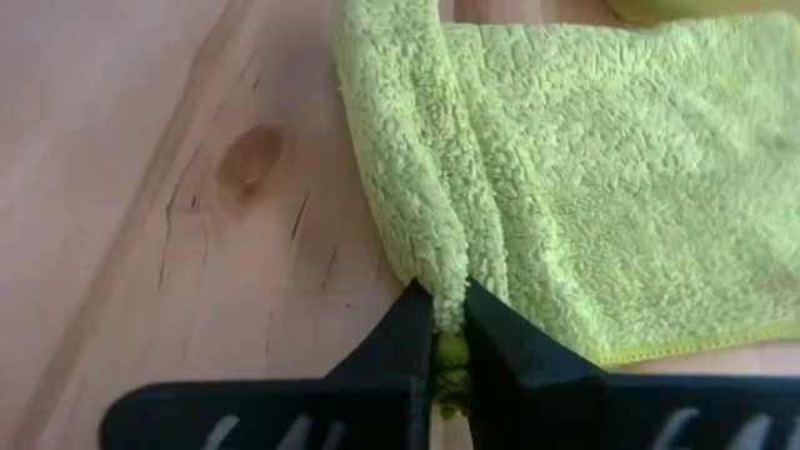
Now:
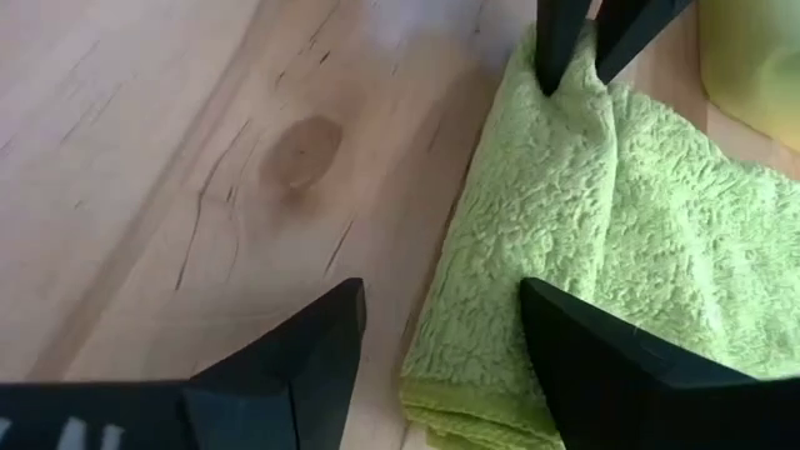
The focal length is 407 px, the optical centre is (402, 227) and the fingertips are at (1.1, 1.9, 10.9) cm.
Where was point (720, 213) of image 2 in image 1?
[657, 76]
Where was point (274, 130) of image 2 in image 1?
[223, 146]
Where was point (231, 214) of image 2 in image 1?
[198, 216]
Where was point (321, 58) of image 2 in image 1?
[253, 85]
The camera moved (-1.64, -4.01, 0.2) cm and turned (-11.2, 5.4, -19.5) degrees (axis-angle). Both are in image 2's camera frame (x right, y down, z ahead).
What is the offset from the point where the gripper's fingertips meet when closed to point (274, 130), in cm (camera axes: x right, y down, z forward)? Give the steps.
In image 1: (223, 146)
Lens distortion: small
With the camera's turn undone = (223, 146) rotated by (11.2, -5.4, 19.5) degrees = (217, -17)
Disparity in y = -17 - 130 = -147 px
Pixels from centre = -17 - 227 = -244 px
Depth = (focal length * move down - pixels from centre * move ahead) / disparity = (407 * (-4.01) - (-244) * 0.2) / (-147) = (-1632.07 - (-48.8)) / (-147) = -1583.27 / (-147) = 10.8 cm
Right of the camera = (x - centre x) * depth / focal length = (274 - 402) * 10.8 / 407 = -3.4 cm
Down from the camera = (y - centre y) * depth / focal length = (130 - 227) * 10.8 / 407 = -2.6 cm
From the fingertips = (right, down, depth) - fingertips = (-3.4, -2.6, 10.8) - (1.1, 1.9, 10.9) = (-4.5, -4.5, -0.1) cm
Between the fingers? no
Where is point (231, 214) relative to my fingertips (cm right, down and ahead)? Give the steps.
In image 1: (198, 216)
Lens distortion: small
With the camera's turn undone = (198, 216) rotated by (11.2, -5.4, 19.5) degrees = (169, 51)
Disparity in y = 51 - 214 = -163 px
Pixels from centre = 51 - 227 = -176 px
Depth = (focal length * move down - pixels from centre * move ahead) / disparity = (407 * (-4.01) - (-176) * 0.2) / (-163) = (-1632.07 - (-35.2)) / (-163) = -1596.87 / (-163) = 9.8 cm
Right of the camera = (x - centre x) * depth / focal length = (231 - 402) * 9.8 / 407 = -4.1 cm
Down from the camera = (y - centre y) * depth / focal length = (214 - 227) * 9.8 / 407 = -0.3 cm
From the fingertips = (right, down, depth) - fingertips = (-4.1, -0.3, 9.8) - (1.1, 1.9, 10.9) = (-5.2, -2.2, -1.1) cm
Between the fingers? no
